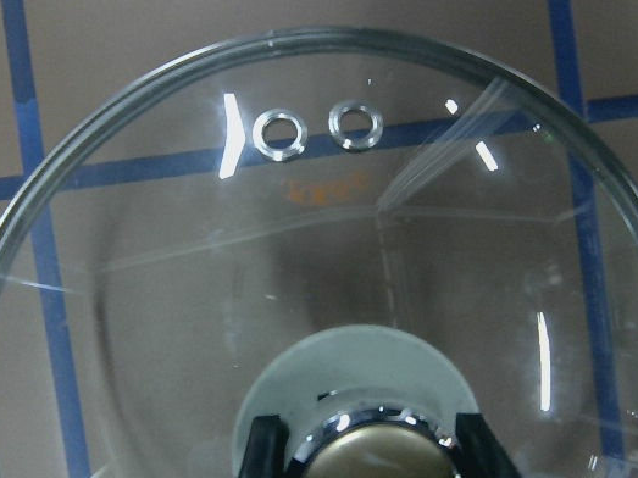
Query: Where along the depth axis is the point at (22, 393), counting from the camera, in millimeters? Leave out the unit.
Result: 234
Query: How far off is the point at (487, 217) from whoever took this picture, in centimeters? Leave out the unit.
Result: 22.6
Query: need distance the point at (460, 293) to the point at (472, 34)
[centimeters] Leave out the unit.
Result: 10.6
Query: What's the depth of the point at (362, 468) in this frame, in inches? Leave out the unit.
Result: 5.1
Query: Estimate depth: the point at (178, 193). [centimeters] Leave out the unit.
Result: 22.3
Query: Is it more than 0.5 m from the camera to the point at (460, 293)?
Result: no
